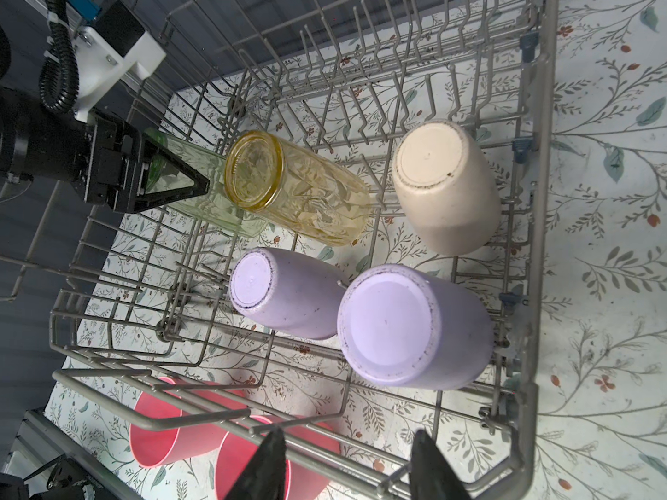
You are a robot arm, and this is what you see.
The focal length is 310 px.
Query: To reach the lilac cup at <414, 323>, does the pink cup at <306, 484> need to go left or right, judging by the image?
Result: right
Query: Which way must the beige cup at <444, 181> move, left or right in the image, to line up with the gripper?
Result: left
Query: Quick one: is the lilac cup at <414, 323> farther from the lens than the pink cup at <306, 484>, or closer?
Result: closer
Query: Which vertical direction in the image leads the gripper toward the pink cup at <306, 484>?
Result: down
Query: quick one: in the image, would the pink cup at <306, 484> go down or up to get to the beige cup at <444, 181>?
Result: up
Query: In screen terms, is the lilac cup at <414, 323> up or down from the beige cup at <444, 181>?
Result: down
